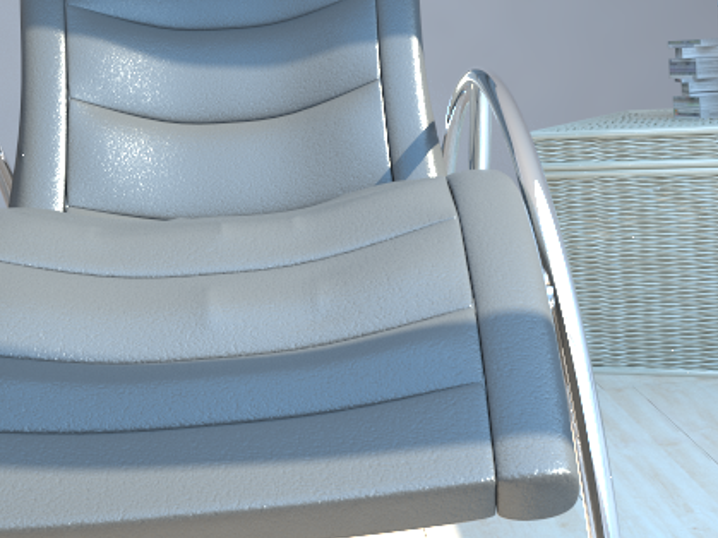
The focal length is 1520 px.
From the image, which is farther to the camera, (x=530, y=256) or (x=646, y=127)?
(x=646, y=127)

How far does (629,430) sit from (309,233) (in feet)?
3.95

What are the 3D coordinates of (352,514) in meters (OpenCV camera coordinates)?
(0.00, 0.20, 1.27)

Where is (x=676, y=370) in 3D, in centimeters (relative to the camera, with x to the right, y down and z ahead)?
(65, 21, 310)

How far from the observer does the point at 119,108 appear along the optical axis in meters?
2.54

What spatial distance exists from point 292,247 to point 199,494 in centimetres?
44

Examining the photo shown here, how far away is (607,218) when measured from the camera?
3130mm

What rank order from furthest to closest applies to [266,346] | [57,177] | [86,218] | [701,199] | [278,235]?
[701,199] > [57,177] > [86,218] > [278,235] > [266,346]

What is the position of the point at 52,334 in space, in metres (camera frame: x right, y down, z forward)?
(-0.30, 0.06, 1.50)

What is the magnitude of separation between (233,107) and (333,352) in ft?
3.88

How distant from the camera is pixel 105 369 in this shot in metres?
1.46

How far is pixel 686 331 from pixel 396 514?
192 centimetres

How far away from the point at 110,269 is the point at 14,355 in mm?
188

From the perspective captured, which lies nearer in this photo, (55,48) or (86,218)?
(86,218)

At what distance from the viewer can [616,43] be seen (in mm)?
5252

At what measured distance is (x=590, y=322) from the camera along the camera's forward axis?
3.18 m

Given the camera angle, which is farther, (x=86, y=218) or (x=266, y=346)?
(x=86, y=218)

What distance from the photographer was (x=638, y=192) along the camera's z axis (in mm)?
3084

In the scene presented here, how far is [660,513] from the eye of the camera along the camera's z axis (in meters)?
2.24

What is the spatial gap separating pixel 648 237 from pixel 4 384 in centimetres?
192

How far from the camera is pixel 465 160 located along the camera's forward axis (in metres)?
5.28

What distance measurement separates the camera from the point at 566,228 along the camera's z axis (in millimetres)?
3164

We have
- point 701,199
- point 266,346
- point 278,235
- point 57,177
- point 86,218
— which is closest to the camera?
point 266,346
